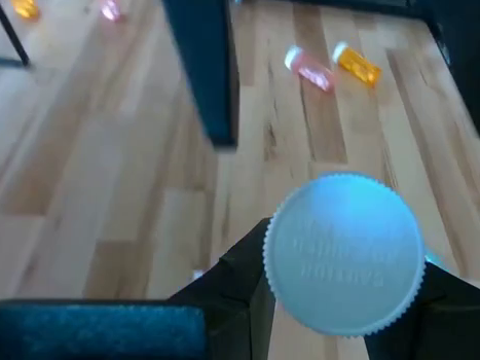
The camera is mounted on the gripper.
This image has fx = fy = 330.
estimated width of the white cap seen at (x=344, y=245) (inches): 1
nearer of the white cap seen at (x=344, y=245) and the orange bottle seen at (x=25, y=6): white cap
